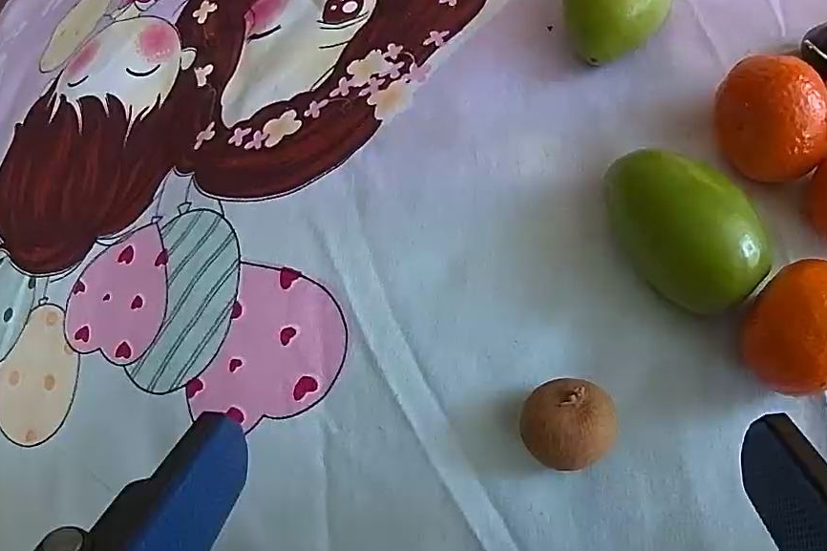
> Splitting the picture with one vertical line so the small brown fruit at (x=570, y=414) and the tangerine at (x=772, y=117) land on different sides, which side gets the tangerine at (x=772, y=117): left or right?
right
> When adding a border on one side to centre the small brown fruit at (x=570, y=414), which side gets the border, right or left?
right
